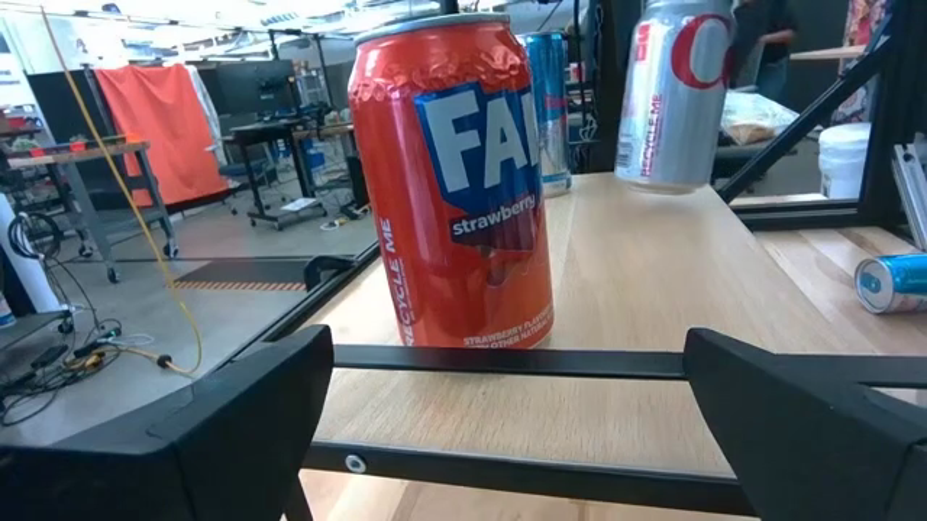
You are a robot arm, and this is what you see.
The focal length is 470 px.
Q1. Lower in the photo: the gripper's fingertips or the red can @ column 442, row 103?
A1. the gripper's fingertips

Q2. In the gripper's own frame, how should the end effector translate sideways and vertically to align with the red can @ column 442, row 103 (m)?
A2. 0.019 metres to the left / 0.052 metres up

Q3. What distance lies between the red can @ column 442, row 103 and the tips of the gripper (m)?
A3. 0.097 metres

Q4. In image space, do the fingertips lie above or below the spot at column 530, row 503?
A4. above

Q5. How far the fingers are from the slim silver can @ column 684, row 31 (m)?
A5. 0.277 metres

